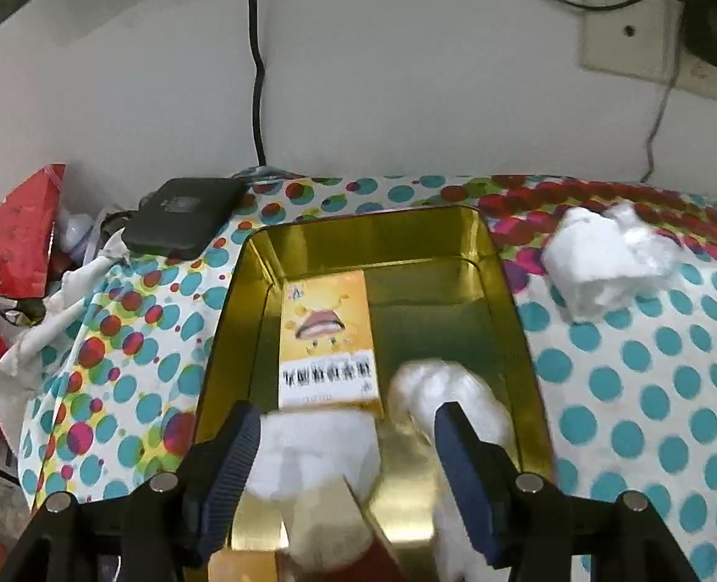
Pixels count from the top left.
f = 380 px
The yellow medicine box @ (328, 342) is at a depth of 20.2 centimetres.
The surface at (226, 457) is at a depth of 8.2 centimetres.
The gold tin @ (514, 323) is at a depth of 17.6 centimetres.
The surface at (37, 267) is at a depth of 33.4 centimetres.
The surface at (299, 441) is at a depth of 15.5 centimetres.
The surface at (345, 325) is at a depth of 20.7 centimetres.
